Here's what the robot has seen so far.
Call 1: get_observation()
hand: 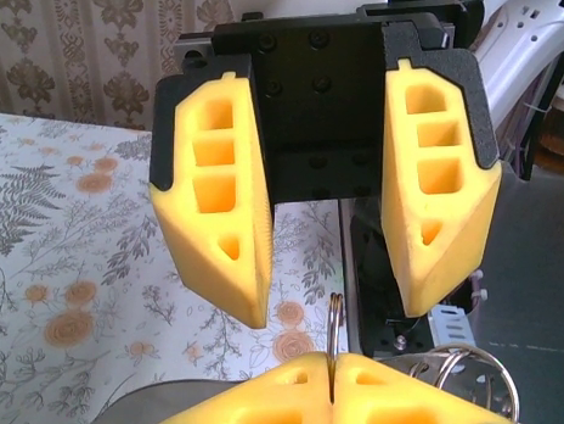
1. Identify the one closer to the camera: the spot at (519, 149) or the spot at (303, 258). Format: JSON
{"estimate": "spot at (303, 258)"}
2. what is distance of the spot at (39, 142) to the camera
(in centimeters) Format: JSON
{"estimate_cm": 65.8}
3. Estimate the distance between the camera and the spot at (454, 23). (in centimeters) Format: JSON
{"estimate_cm": 15.2}
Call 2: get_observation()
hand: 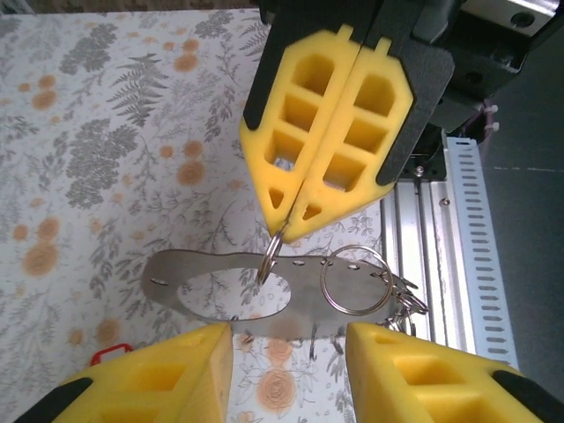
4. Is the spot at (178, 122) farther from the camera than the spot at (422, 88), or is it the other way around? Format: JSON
{"estimate": "spot at (178, 122)"}
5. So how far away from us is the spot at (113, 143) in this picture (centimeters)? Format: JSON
{"estimate_cm": 51.0}
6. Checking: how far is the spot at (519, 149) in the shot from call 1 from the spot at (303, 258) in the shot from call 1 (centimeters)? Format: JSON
{"estimate_cm": 42.5}
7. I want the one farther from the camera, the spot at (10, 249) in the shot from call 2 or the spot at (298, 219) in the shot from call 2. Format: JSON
{"estimate": "spot at (10, 249) in the shot from call 2"}
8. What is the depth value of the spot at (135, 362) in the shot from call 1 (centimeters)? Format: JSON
{"estimate_cm": 42.2}
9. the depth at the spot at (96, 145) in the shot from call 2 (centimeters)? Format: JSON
{"estimate_cm": 51.0}
